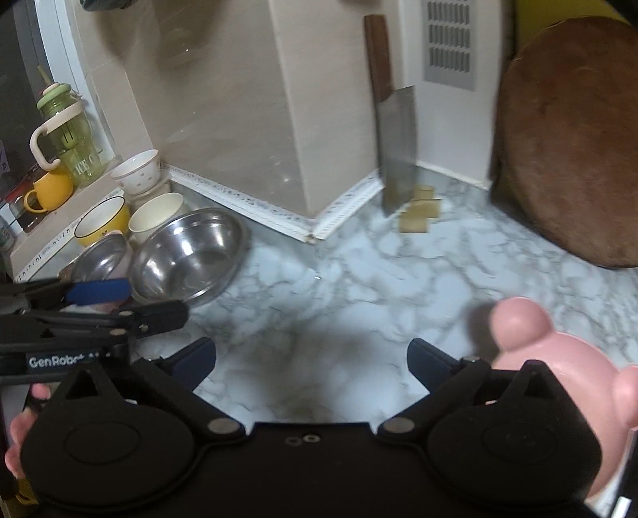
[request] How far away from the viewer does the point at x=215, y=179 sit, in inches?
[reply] about 17.8in
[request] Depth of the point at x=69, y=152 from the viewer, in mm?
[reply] about 434mm
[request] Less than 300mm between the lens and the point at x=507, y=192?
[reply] no
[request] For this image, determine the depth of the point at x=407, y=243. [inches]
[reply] about 16.0in
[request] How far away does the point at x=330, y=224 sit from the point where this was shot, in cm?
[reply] about 36.2cm
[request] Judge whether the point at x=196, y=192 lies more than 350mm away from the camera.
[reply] yes
